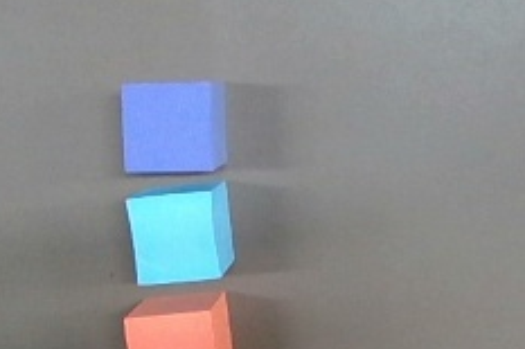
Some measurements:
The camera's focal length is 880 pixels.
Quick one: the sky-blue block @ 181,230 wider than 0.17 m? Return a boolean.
False

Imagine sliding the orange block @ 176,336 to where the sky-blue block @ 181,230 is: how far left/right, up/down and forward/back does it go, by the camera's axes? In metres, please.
0.005 right, 0.074 up and 0.011 back

